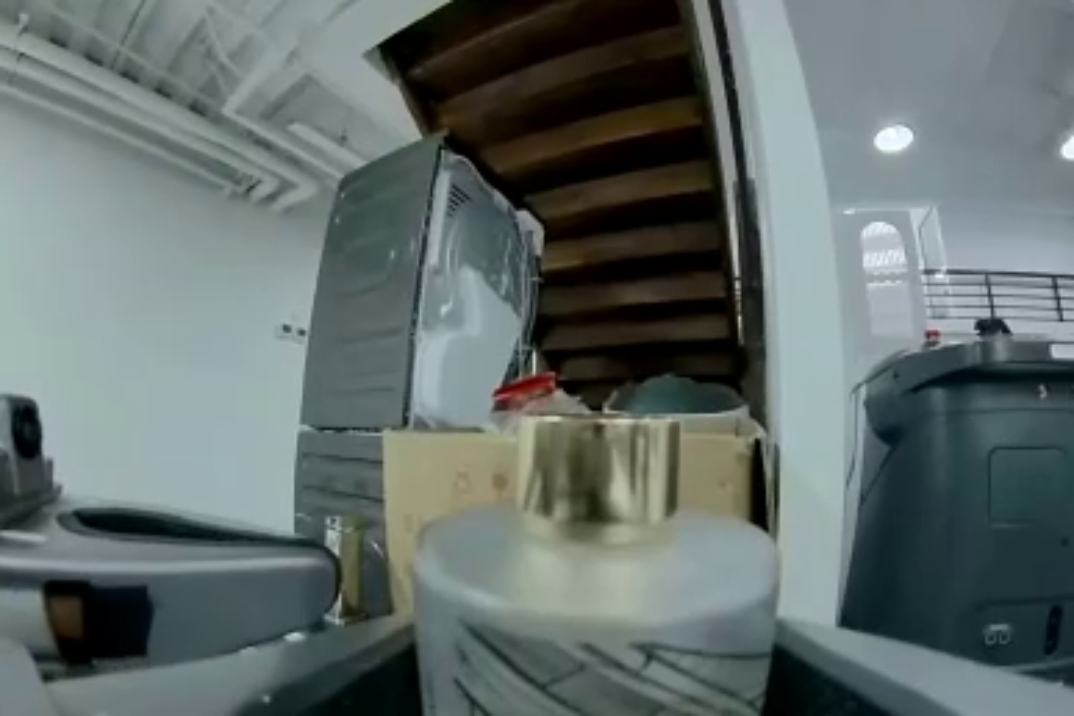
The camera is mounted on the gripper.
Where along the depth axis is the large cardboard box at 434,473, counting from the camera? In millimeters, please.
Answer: 536 mm.
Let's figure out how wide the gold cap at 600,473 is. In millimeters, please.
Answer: 18 mm.
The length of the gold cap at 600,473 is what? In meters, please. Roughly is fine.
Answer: 0.03 m.
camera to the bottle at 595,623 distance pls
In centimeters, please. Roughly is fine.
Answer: 5 cm.
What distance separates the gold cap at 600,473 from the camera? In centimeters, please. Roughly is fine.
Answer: 7 cm.
